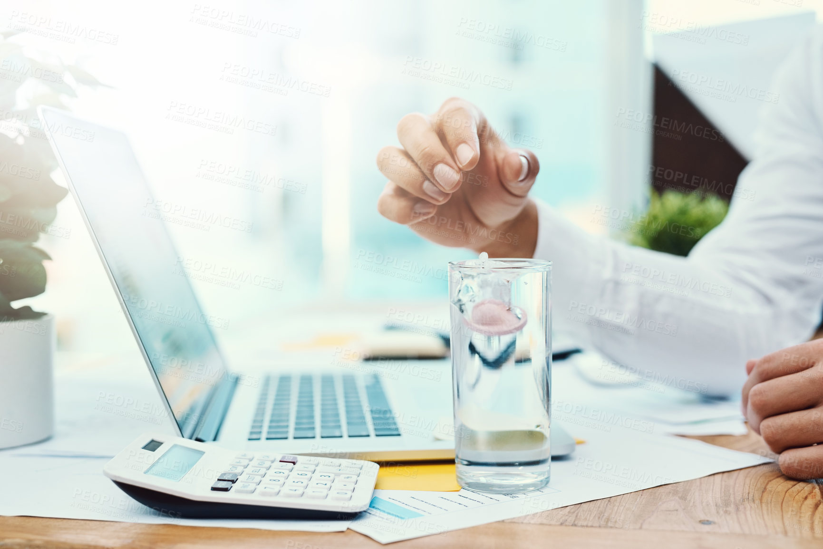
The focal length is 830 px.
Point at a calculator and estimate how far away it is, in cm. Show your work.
Position in the image: (238, 481)
Edge pixels: (103, 468), (372, 490)
Span in pixels = √((372 - 103)² + (490 - 468)²) = 270 px
Real span ≈ 14.5 cm
Depth = focal length × real span / span in pixels = 830 × 14.5 / 270 = 44.6 cm
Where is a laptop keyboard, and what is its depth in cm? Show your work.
Position in the image: (324, 401)
Edge pixels: (255, 408), (390, 407)
Span in pixels = √((390 - 255)² + (408 - 407)²) = 135 px
Real span ≈ 9.9 cm
Depth = focal length × real span / span in pixels = 830 × 9.9 / 135 = 60.9 cm
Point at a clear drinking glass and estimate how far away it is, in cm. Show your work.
Position in the image: (501, 372)
Edge pixels: (499, 260), (503, 492)
Span in pixels = √((503 - 499)² + (492 - 260)²) = 232 px
Real span ≈ 13.1 cm
Depth = focal length × real span / span in pixels = 830 × 13.1 / 232 = 46.9 cm
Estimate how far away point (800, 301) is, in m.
0.789
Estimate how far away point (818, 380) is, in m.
0.505
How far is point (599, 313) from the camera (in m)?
0.708
